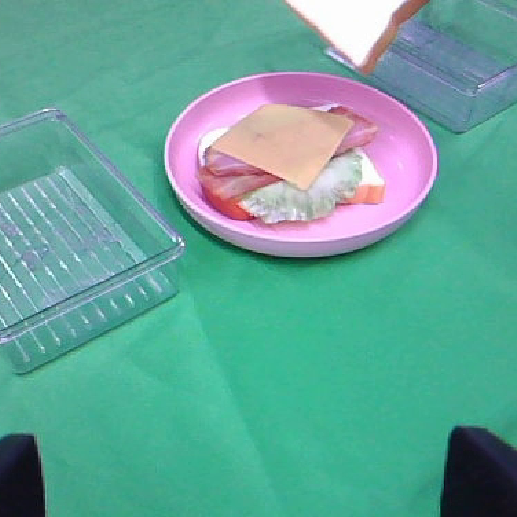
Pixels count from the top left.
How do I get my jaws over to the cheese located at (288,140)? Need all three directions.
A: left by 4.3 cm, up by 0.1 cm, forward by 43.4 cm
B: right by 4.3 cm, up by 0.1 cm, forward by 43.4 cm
B
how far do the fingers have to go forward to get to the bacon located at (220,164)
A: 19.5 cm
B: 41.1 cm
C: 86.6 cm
B
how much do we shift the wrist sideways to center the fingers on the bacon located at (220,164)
left by 0.9 cm
